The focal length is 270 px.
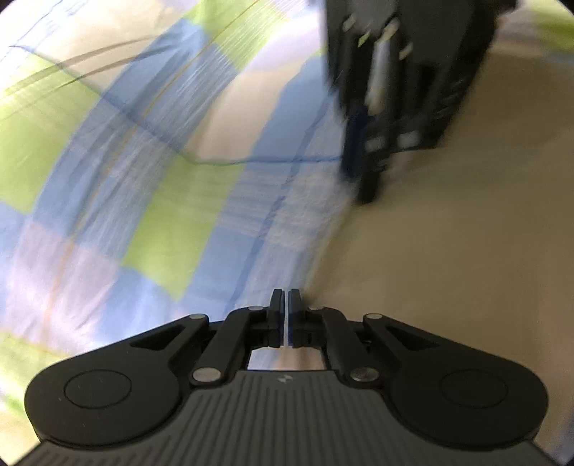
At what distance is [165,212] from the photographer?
0.287 metres

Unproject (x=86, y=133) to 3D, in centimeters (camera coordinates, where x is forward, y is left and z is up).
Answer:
(23.1, 23.8, 12.0)

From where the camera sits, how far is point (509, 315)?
0.064m

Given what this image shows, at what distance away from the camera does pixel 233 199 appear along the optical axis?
0.686ft

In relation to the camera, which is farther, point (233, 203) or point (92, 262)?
point (92, 262)

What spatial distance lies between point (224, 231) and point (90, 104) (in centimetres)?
24.3

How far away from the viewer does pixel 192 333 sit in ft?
0.269

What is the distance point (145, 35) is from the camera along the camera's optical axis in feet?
0.789

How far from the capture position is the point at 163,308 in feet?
0.702

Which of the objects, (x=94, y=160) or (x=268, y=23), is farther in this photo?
(x=268, y=23)

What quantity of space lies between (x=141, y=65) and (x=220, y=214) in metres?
0.243

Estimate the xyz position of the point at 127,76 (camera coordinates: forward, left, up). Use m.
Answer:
(0.245, 0.202, 0.199)

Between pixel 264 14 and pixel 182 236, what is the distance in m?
0.401

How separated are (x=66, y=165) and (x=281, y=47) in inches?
12.03

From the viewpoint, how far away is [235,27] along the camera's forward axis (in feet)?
1.063

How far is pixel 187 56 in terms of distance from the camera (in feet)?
0.951

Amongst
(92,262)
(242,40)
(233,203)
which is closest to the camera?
(233,203)

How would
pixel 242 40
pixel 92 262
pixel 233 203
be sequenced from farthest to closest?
pixel 242 40 → pixel 92 262 → pixel 233 203

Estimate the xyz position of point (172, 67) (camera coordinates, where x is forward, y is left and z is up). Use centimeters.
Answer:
(28.1, 15.6, 22.5)

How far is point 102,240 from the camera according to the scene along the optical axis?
26.8 centimetres

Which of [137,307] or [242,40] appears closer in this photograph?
[137,307]

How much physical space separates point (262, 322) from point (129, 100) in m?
0.313

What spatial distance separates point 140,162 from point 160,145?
3.4cm
